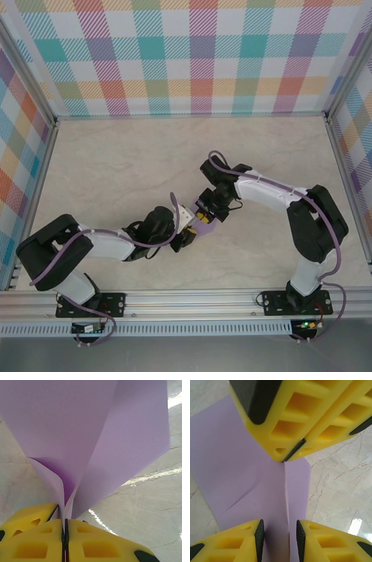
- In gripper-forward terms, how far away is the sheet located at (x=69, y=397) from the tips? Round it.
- 4 cm along the approach axis.
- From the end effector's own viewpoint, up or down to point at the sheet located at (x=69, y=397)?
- Needs to go up.
